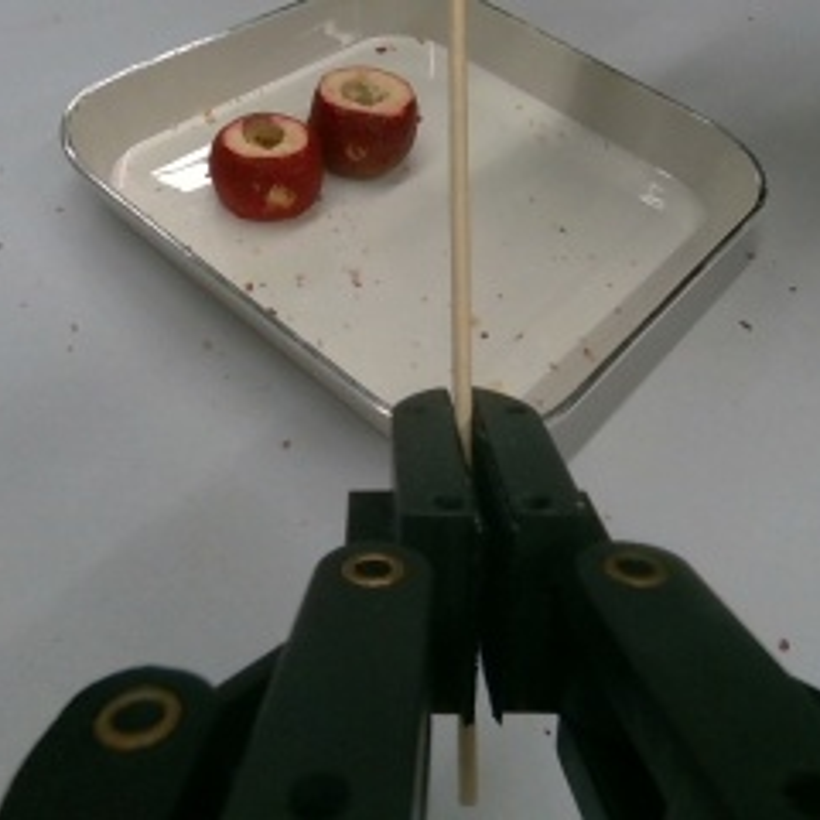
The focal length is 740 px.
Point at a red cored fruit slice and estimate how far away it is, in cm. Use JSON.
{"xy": [264, 162], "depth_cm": 18.1}
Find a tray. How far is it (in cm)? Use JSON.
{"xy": [616, 189], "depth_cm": 22.1}
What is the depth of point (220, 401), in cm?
16.3
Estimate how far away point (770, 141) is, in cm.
25.2
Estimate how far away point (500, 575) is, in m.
0.077
